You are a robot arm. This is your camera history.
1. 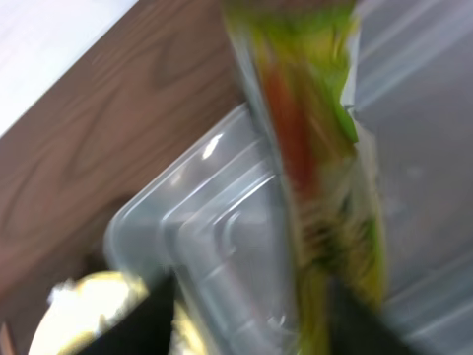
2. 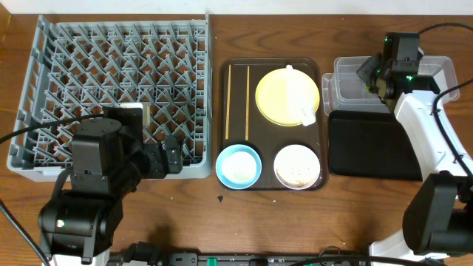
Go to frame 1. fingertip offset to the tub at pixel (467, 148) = Right 141mm, up 3mm, forward 121mm.
